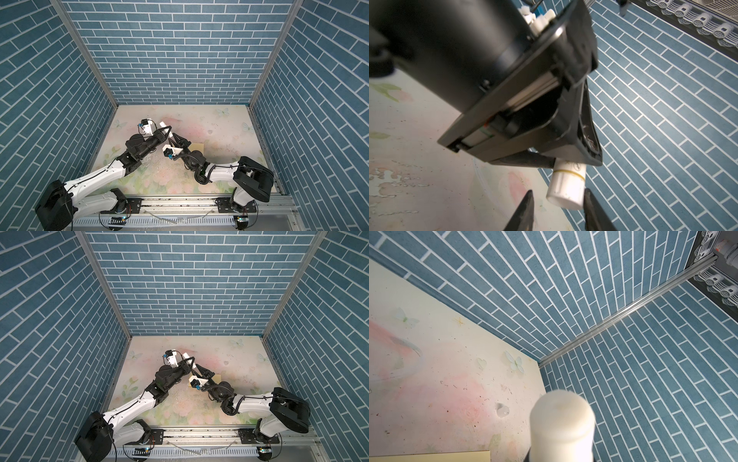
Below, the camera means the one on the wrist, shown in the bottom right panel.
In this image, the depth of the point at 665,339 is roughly 665 millimetres.
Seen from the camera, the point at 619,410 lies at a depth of 644 millimetres.
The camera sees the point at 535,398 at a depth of 647 millimetres.
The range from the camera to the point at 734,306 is 603 millimetres.
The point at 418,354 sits 333 millimetres from the camera.
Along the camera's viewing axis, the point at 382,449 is 214 millimetres out.
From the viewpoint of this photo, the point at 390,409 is 247 millimetres away.
